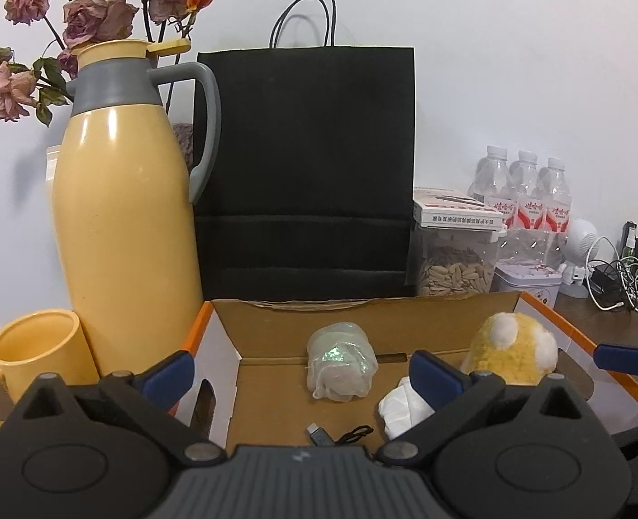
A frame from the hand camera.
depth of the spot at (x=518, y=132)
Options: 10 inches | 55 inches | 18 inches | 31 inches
18 inches
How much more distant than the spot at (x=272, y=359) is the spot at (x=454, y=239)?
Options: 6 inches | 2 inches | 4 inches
2 inches
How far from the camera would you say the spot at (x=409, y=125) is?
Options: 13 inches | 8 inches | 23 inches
13 inches
